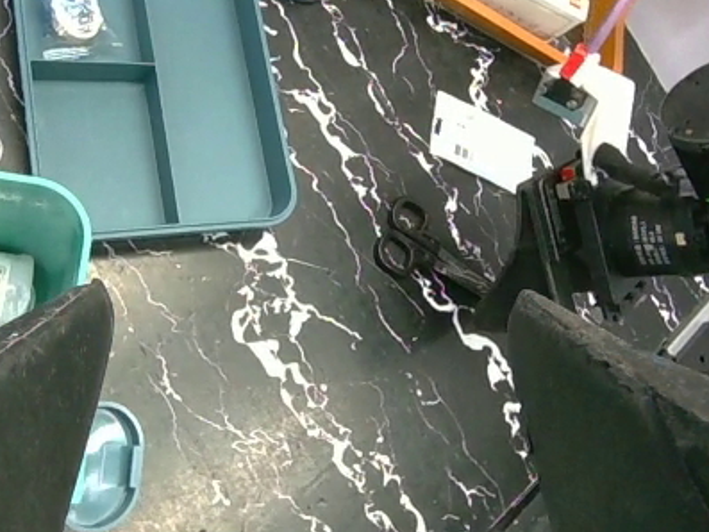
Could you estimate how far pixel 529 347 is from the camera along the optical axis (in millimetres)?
136

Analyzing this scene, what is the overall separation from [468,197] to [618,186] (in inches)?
5.67

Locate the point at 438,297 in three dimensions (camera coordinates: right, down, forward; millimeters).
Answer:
(60, 22, 512)

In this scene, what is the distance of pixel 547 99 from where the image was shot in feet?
1.383

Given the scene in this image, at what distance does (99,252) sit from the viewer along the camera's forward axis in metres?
0.397

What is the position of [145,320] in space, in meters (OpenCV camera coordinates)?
(-0.121, 0.031, 0.402)

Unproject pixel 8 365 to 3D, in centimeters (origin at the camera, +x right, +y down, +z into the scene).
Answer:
(-5.0, 1.4, 9.9)

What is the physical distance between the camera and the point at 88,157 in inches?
15.85

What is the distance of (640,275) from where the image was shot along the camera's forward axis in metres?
0.425

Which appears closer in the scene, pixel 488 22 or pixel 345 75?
pixel 345 75

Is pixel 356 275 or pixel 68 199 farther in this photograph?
pixel 356 275

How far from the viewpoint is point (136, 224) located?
0.409 m

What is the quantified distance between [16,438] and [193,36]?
401mm

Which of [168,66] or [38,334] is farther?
[168,66]

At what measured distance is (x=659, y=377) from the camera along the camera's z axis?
0.319ft

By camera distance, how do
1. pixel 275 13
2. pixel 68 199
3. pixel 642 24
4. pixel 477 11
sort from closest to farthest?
1. pixel 68 199
2. pixel 275 13
3. pixel 477 11
4. pixel 642 24

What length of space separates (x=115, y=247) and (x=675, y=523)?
14.43 inches

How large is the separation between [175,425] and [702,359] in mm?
470

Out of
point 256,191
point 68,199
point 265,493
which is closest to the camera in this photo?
point 68,199

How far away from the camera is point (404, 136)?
1.742 ft

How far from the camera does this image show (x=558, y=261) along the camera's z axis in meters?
0.418

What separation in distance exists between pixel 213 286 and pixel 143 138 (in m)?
0.101

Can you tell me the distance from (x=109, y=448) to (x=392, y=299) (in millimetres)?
250
